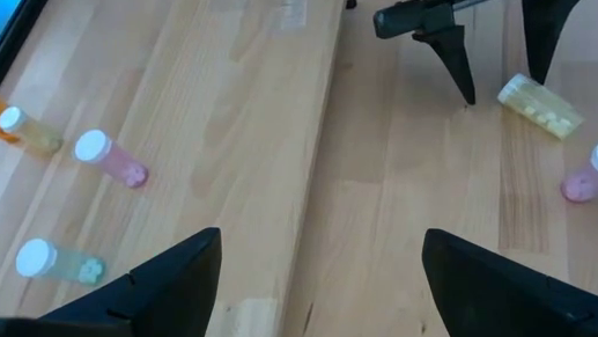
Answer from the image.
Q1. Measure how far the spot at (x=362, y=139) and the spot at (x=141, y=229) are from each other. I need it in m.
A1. The distance is about 0.214 m.

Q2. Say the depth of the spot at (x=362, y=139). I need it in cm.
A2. I'd estimate 35.6 cm.

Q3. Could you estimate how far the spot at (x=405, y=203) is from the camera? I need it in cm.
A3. It's about 32.1 cm away.

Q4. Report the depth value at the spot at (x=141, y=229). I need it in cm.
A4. Its depth is about 31.2 cm.

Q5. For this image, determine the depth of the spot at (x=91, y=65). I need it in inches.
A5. It's 18.9 in away.

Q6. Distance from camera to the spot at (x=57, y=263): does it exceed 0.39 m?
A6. no

